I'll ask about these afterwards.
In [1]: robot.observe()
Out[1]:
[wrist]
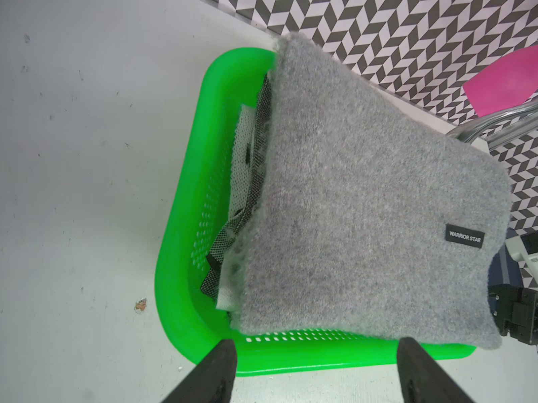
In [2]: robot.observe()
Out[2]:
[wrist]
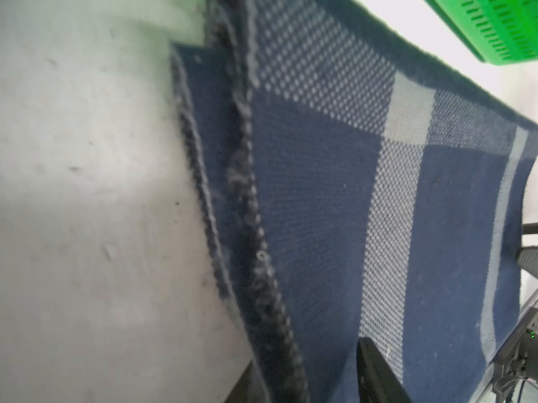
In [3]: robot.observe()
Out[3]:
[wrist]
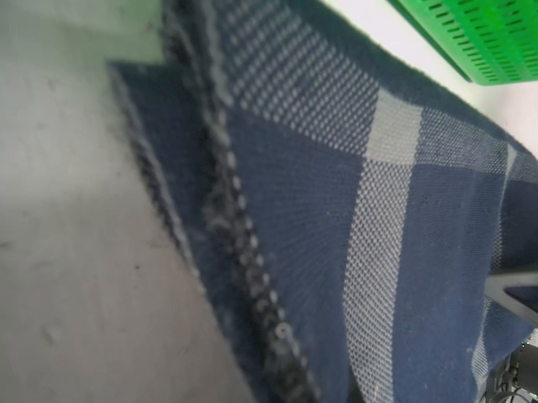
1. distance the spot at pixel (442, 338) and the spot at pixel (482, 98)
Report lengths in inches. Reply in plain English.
About 8.6 inches, straight-line.
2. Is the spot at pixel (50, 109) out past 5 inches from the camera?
no
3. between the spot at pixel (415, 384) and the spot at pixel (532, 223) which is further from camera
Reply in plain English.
I'd go with the spot at pixel (532, 223).
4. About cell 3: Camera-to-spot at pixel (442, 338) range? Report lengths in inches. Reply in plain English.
It's 5.0 inches away.
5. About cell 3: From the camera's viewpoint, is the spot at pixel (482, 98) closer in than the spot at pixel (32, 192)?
no
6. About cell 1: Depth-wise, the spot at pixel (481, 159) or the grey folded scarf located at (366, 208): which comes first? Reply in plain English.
Looks like the grey folded scarf located at (366, 208).
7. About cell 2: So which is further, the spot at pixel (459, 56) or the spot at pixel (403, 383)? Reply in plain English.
The spot at pixel (459, 56), by depth.
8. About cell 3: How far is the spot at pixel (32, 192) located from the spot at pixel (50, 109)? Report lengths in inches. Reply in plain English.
~0.7 inches
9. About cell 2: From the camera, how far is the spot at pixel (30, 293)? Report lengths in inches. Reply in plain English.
About 2.4 inches.
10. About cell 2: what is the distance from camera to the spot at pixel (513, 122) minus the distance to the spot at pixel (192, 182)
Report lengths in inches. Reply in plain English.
By about 2.7 inches.
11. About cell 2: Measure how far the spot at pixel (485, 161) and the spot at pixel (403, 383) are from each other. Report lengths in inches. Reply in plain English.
About 5.5 inches, straight-line.
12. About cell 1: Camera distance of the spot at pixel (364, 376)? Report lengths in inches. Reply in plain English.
About 11.3 inches.
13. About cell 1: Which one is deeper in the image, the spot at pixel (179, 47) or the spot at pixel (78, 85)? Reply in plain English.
The farther one is the spot at pixel (179, 47).
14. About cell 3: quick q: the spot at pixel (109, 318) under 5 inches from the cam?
yes
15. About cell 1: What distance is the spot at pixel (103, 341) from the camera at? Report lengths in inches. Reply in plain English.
It's 8.2 inches away.
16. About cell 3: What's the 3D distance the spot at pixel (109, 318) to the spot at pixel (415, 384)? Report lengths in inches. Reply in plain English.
~5.9 inches
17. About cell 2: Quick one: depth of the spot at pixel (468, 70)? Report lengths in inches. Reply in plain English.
Estimated at 5.5 inches.
